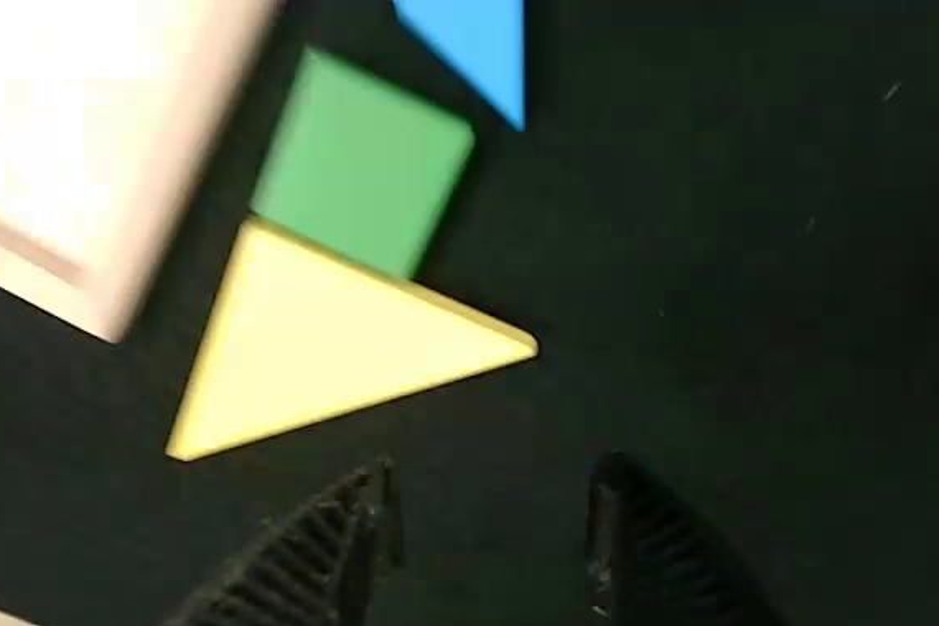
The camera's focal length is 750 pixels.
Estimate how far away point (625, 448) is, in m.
0.187
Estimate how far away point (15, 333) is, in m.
0.180
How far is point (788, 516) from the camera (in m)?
0.195
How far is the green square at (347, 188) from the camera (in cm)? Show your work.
Physical size ≈ 3.5 cm
Edge pixels: (321, 244), (396, 86)
Size in the image = √((396 - 321)² + (244 - 86)²) = 175 px
Depth = focal length × physical size / size in the image = 750 × 3.5 / 175 = 15.0 cm
